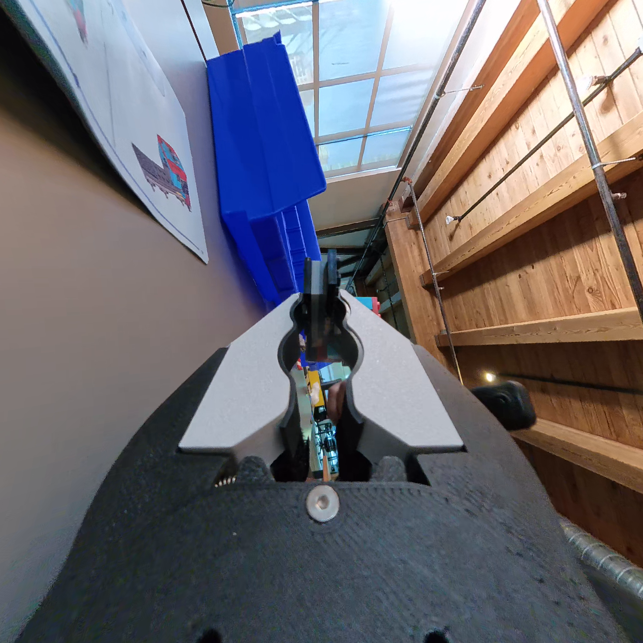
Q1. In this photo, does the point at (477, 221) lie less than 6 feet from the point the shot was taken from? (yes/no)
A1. no

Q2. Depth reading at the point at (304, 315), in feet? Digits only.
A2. 0.4

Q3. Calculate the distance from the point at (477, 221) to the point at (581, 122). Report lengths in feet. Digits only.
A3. 6.8

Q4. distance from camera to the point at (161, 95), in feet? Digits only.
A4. 0.6

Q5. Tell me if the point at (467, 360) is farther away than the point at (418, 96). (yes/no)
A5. yes

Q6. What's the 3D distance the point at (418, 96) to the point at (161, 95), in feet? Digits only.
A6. 13.7

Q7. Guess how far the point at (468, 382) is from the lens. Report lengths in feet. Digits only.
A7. 15.6

